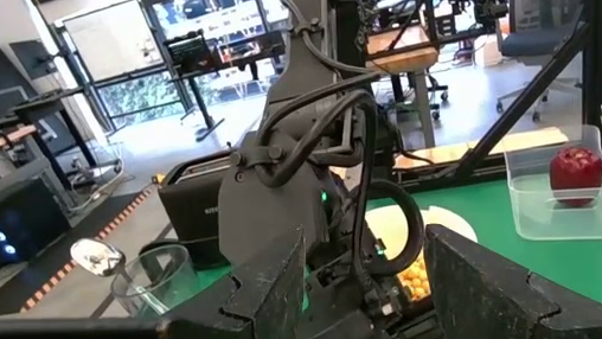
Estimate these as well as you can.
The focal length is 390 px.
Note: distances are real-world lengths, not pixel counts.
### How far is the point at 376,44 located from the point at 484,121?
1.18 m

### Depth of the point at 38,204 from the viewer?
3.15 m

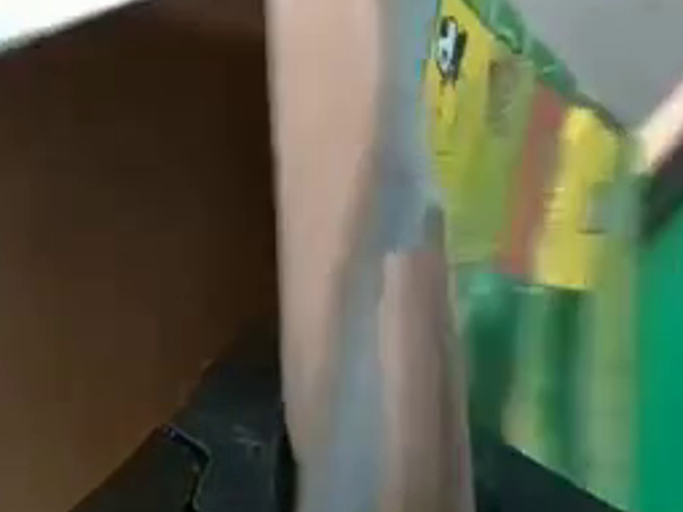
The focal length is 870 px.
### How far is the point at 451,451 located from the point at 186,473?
0.02 m

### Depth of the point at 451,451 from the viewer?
0.07 m

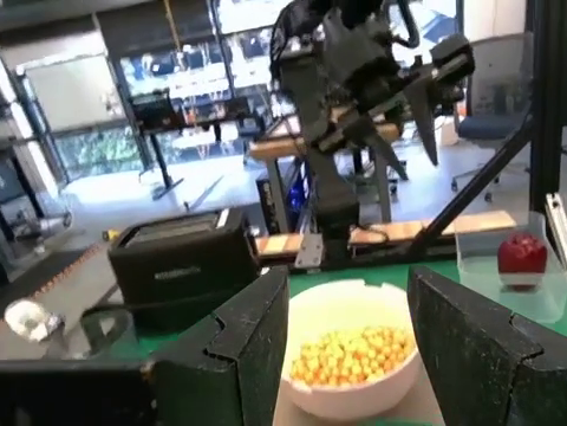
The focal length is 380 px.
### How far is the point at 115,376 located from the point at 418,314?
0.08 m

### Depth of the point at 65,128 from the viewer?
4.75 m

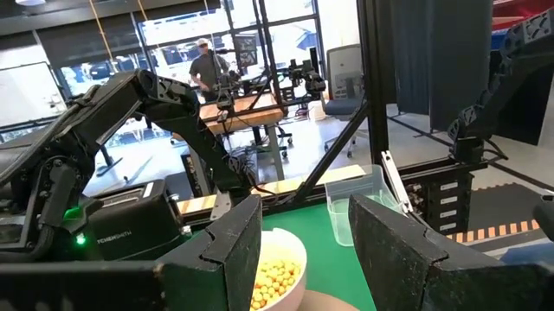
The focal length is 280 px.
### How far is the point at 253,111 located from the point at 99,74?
3.09 m

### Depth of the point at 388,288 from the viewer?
0.08 m

